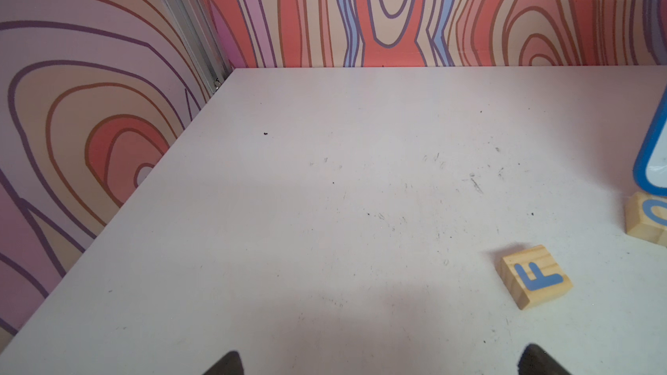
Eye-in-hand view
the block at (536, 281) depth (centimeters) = 15.7
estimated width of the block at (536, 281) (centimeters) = 3.3
